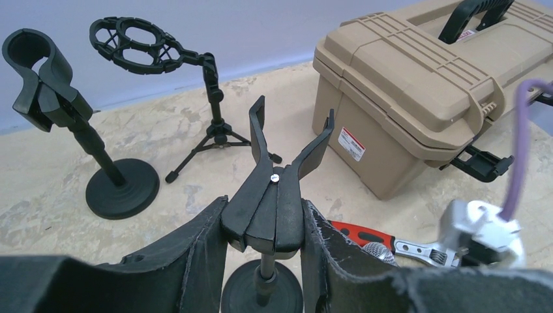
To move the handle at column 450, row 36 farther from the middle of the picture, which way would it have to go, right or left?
right
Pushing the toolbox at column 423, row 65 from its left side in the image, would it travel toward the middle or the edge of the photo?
the edge
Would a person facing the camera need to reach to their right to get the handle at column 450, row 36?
no
